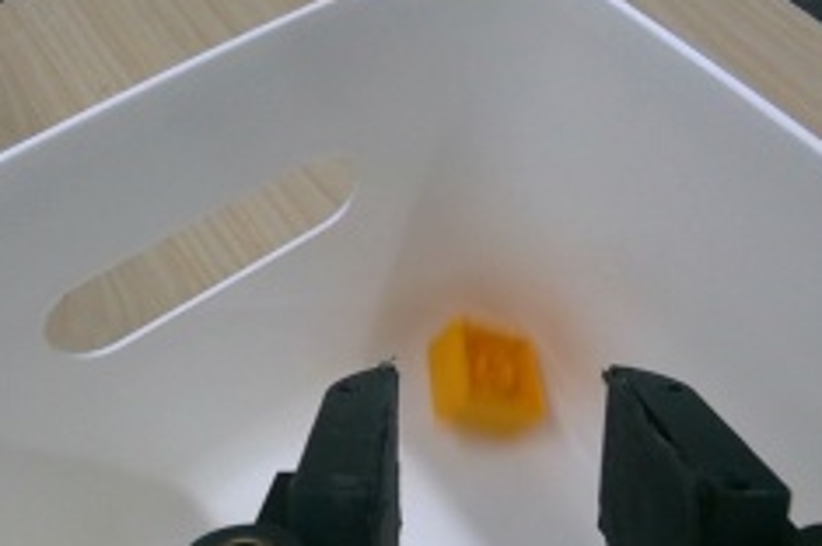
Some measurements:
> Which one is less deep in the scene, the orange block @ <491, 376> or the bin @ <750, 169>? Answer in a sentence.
Of the orange block @ <491, 376> and the bin @ <750, 169>, the one in front from the camera's view is the bin.
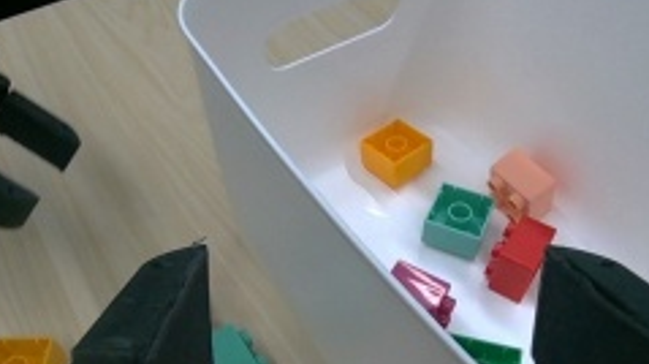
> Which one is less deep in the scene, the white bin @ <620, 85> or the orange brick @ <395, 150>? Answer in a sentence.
Of the white bin @ <620, 85> and the orange brick @ <395, 150>, the one in front from the camera's view is the white bin.
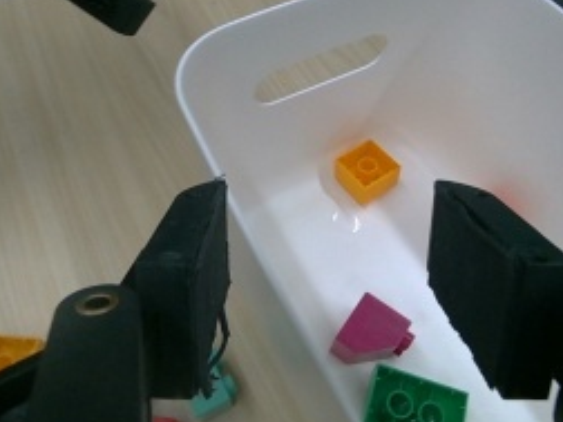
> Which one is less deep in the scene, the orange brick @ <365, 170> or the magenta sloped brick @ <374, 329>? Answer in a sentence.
Of the orange brick @ <365, 170> and the magenta sloped brick @ <374, 329>, the one in front from the camera's view is the magenta sloped brick.
